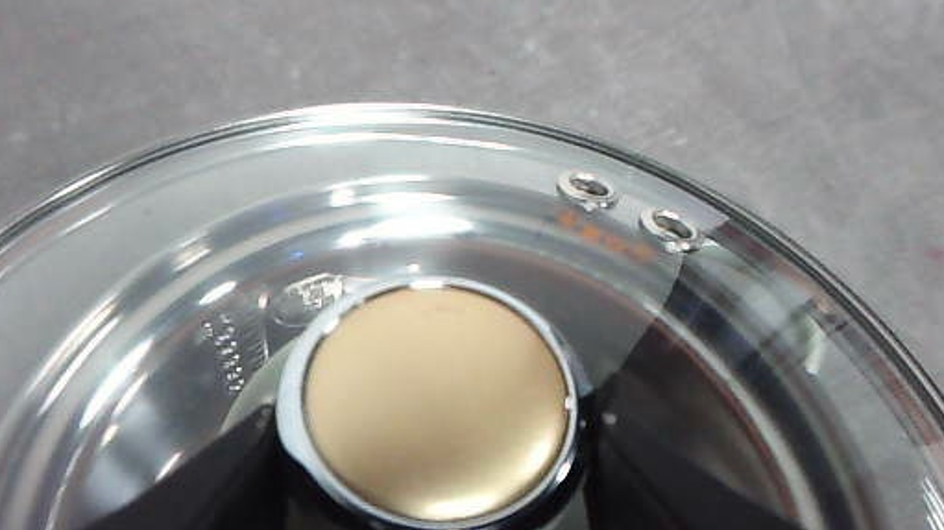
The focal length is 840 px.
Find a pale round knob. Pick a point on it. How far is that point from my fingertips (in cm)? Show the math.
Where the fingertips would meet: at (434, 421), depth ≈ 13.3 cm
Pale round knob: at (435, 397), depth ≈ 11.0 cm
Forward = object depth - fingertip depth = 11.0 - 13.3 = -2.3 cm
Right of the fingertips ≈ 0.0 cm
Down from the fingertips ≈ -0.8 cm
Distance = sqrt(forward^2 + right^2 + down^2) = sqrt((-2.3)^2 + 0.0^2 + (-0.8)^2) = 2.4 cm
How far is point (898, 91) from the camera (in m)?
0.55
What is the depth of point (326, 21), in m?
0.54
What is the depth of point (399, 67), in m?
0.52
